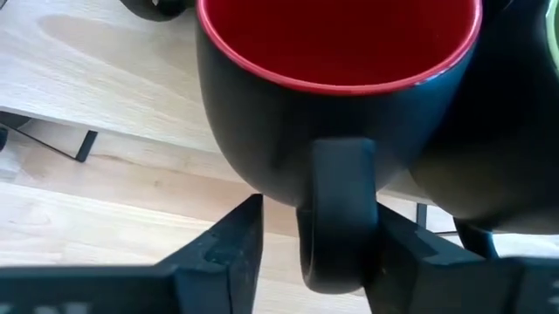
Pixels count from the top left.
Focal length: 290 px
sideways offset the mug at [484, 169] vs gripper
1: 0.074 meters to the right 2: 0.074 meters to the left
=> 1
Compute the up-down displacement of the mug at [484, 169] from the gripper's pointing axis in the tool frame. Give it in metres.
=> 0.010 meters up.
